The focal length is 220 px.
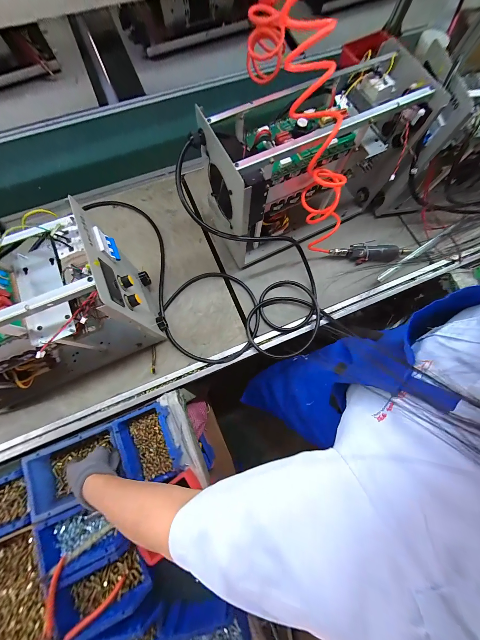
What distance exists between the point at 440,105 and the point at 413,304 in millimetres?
563

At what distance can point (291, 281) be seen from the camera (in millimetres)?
646

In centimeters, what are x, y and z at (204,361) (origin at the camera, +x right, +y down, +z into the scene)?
(-9.5, 11.0, 59.6)

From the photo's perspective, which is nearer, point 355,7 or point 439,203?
point 439,203

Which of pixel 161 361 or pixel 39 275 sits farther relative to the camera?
pixel 161 361

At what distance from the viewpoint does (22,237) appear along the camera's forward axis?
0.333 meters

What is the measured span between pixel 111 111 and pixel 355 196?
0.924 meters

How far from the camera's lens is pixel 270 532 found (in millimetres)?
171

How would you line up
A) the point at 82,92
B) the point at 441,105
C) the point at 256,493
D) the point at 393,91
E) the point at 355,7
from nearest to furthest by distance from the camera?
the point at 256,493
the point at 441,105
the point at 393,91
the point at 82,92
the point at 355,7

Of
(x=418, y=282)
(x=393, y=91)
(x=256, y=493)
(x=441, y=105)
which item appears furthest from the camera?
(x=418, y=282)

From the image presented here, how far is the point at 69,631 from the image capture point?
39.9 centimetres

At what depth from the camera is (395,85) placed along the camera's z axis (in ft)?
1.589

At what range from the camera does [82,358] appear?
0.581 m

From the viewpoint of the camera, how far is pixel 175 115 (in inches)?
32.70

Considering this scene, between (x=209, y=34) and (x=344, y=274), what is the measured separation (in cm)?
118.5

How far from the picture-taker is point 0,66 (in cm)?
79.2

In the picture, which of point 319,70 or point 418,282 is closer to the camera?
point 319,70

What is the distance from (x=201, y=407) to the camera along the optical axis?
774mm

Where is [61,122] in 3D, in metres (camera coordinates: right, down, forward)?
(-0.644, -0.716, 0.803)

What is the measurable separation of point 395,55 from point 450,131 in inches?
7.43

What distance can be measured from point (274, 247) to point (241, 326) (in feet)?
0.854

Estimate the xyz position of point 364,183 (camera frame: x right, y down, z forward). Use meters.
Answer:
(0.360, -0.394, 0.638)

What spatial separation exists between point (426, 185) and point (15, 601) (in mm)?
1415
